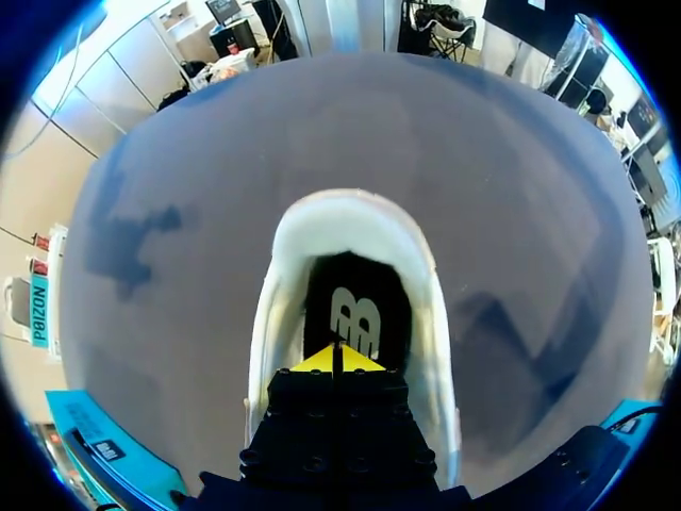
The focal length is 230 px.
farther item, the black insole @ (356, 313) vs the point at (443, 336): the black insole @ (356, 313)
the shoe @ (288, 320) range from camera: 10 cm
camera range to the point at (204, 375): 17 cm
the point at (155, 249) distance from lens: 21 cm
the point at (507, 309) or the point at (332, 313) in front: the point at (332, 313)
